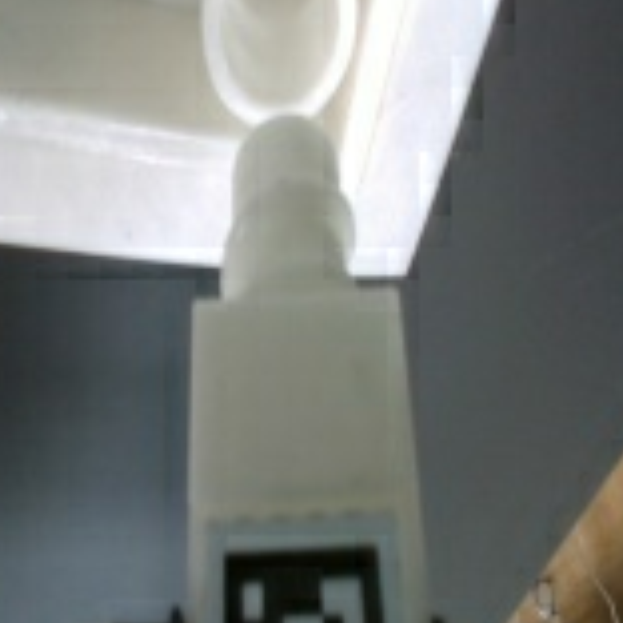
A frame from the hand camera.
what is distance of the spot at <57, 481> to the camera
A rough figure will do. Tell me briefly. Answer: The spot at <57, 481> has a depth from the camera of 10 in.
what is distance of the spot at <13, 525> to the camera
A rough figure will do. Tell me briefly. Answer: The spot at <13, 525> has a depth from the camera of 11 in.
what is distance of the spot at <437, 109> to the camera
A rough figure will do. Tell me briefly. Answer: The spot at <437, 109> has a depth from the camera of 6 in.
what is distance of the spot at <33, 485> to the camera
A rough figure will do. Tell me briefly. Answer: The spot at <33, 485> has a depth from the camera of 10 in.
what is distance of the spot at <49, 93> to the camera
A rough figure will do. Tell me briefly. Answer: The spot at <49, 93> has a depth from the camera of 5 in.
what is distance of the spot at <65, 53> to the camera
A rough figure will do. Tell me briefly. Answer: The spot at <65, 53> has a depth from the camera of 5 in.
